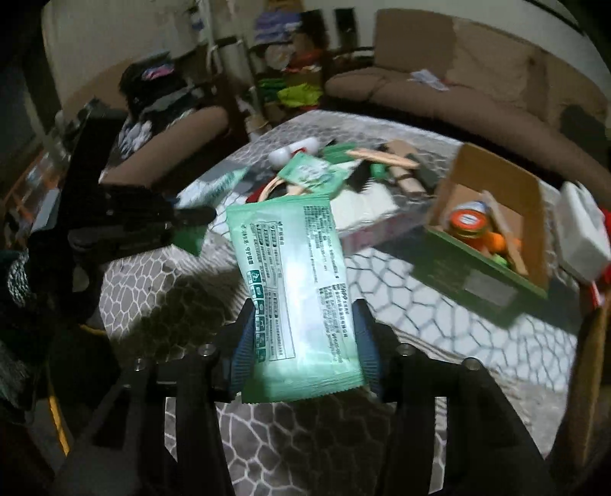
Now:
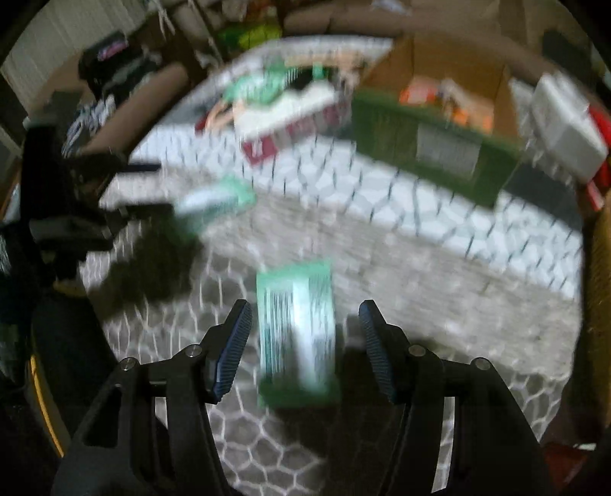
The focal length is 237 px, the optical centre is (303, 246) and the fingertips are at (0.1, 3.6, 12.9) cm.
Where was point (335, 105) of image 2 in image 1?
[395, 217]
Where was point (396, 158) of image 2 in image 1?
[445, 285]
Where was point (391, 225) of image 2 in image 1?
[434, 343]
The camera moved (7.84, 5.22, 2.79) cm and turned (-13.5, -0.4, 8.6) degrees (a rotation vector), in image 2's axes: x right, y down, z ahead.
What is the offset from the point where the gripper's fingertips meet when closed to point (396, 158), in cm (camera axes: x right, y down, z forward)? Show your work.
Match in image 1: (445, 285)
Lens distortion: too large to triangulate
Estimated depth: about 21.8 cm
Right of the camera: about 9.5 cm
Down from the camera: about -9.0 cm
Offset = (right, down, depth) - fingertips = (9.5, -9.0, 21.8) - (0.1, 3.6, 12.9) = (9.4, -12.6, 8.9) cm
If I closed now, would that point be between the fingertips? no
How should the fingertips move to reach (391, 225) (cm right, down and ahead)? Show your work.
Match in image 1: (434, 343)
Lens distortion: too large to triangulate
Estimated depth: about 21.3 cm
Right of the camera: about 8.4 cm
Down from the camera: about -1.9 cm
Offset = (right, down, depth) - fingertips = (8.4, -1.9, 21.3) - (0.1, 3.6, 12.9) = (8.3, -5.5, 8.4) cm
If I closed now, would that point be between the fingertips? no
